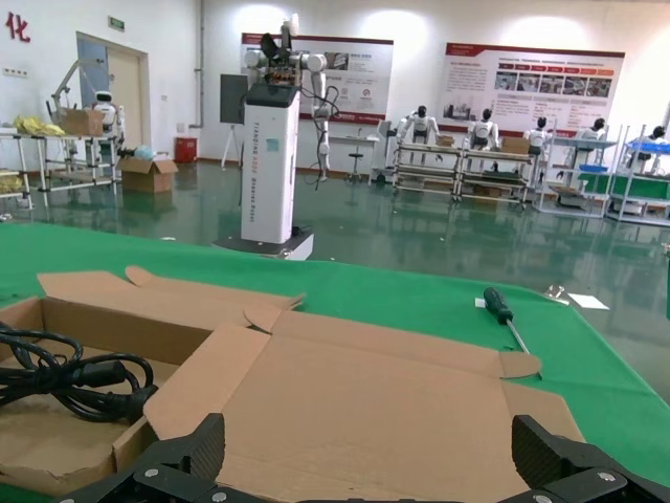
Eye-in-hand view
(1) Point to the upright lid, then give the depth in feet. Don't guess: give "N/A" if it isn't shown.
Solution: N/A
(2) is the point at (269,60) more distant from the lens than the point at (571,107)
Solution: No
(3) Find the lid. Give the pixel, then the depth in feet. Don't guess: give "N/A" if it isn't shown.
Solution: (376,410), 1.1 ft
